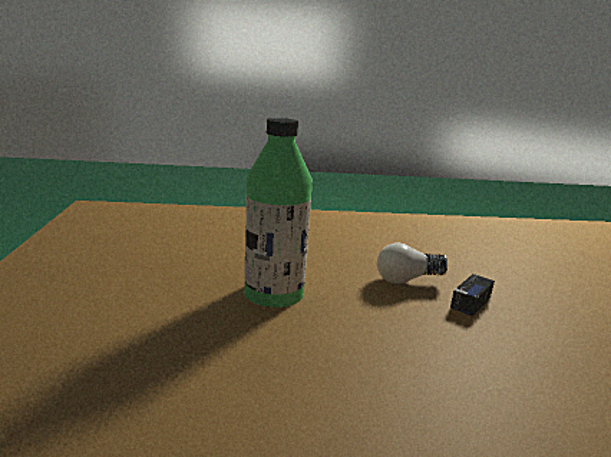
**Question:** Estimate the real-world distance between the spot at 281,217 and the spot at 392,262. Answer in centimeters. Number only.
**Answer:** 15.2

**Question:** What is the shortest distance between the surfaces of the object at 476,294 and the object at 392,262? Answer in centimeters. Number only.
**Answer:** 2.5

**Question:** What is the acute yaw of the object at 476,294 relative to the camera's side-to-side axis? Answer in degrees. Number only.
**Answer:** 52

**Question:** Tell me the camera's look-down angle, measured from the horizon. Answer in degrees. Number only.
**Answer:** 20

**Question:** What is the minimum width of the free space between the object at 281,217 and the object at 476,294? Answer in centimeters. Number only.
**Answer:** 15.8

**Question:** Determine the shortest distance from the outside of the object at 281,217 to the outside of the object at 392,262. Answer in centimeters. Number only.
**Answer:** 9.1

